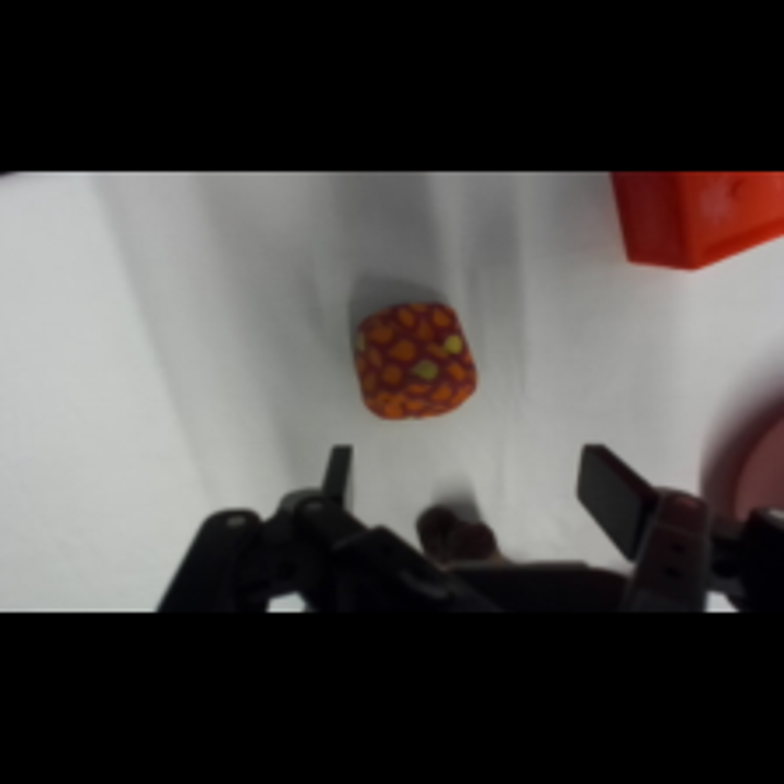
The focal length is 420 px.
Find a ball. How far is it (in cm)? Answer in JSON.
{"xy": [414, 362], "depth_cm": 21.2}
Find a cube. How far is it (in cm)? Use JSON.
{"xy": [701, 215], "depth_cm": 18.9}
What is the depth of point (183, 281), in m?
0.237
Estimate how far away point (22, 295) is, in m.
0.235
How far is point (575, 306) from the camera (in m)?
0.251
